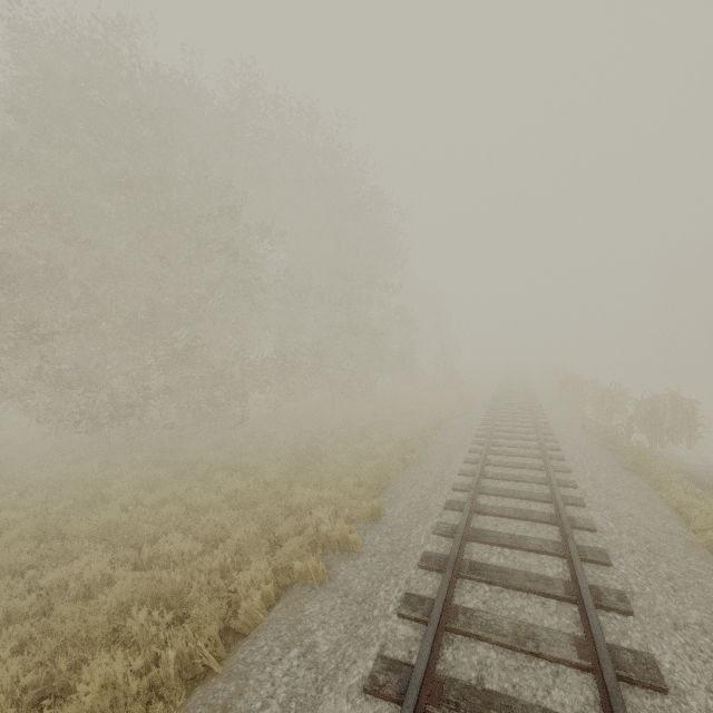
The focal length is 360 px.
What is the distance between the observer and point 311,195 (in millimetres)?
20375

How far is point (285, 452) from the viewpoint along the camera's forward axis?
12664mm

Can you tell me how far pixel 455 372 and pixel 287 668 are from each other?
26.9 metres

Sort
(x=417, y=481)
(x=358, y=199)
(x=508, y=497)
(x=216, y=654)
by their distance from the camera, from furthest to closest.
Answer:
(x=358, y=199), (x=417, y=481), (x=508, y=497), (x=216, y=654)

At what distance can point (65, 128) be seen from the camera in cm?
1209

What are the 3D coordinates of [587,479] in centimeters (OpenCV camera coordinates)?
(535, 285, 825)

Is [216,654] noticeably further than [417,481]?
No

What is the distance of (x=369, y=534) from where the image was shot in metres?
6.34

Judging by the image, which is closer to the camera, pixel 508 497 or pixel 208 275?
pixel 508 497

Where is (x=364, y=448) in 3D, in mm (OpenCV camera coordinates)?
(277, 3051, 11836)

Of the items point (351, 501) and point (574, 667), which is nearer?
point (574, 667)

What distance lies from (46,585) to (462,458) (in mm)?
9014

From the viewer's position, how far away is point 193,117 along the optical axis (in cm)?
1628

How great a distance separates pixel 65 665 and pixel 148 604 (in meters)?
0.96

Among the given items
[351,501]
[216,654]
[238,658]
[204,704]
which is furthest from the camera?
[351,501]

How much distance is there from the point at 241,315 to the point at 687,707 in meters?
15.1

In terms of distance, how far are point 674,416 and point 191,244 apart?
19.1 meters

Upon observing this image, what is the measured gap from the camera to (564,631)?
3.87m

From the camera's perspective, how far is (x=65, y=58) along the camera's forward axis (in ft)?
42.9

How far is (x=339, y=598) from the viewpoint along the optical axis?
4.70m

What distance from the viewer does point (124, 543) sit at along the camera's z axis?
6.65 m
